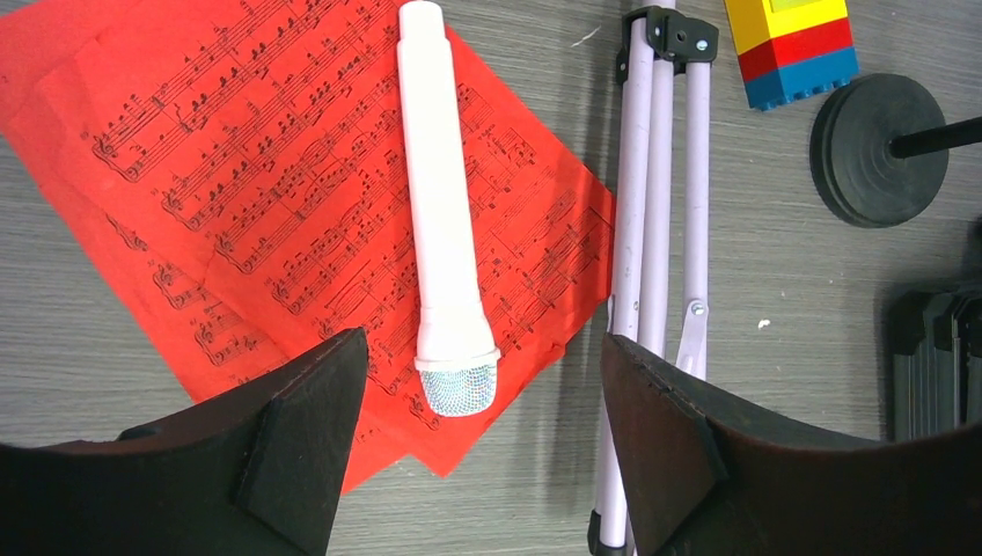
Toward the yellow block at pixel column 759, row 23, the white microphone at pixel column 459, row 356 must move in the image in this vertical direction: up.
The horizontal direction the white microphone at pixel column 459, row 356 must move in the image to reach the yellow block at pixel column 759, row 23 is right.
